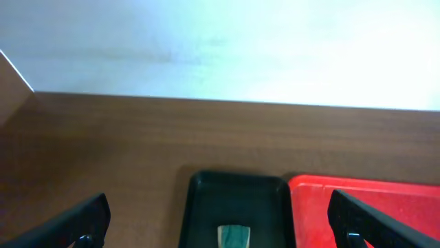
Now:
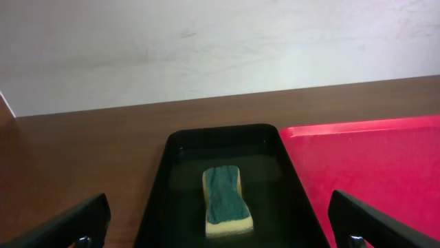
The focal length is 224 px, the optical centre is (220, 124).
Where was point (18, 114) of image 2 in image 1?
[35, 88]
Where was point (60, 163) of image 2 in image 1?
[89, 174]
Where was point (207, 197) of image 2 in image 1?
out of view
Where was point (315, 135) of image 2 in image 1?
[322, 185]
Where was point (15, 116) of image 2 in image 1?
[33, 90]
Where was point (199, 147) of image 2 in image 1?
[216, 182]
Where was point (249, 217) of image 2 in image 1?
out of view
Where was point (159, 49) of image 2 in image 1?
[184, 52]
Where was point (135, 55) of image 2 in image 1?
[157, 54]
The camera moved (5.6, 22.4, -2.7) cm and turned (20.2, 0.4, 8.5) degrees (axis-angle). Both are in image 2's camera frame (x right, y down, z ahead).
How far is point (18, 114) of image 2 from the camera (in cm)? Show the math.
Match in image 1: (35, 88)
Lens distortion: small
Without the rotation = (35, 88) rotated by (-20.2, -0.4, -8.5) degrees = (30, 197)
Disparity in y = 197 - 114 = 83 px
Pixels from centre = 197 - 124 = 73 px
Depth = (focal length · move down - pixels from centre · move ahead) / disparity = (224 · 22.4 - 73 · (-2.7)) / 83 = (5017.6 - (-197.1)) / 83 = 5214.7 / 83 = 62.8 cm
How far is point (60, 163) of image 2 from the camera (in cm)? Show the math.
Match in image 1: (89, 174)
Lens distortion: small
Without the rotation = (89, 174) rotated by (-20.2, -0.4, -8.5) degrees = (80, 293)
Disparity in y = 293 - 163 = 130 px
Pixels from centre = 293 - 124 = 169 px
Depth = (focal length · move down - pixels from centre · move ahead) / disparity = (224 · 22.4 - 169 · (-2.7)) / 130 = (5017.6 - (-456.3)) / 130 = 5473.9 / 130 = 42.1 cm
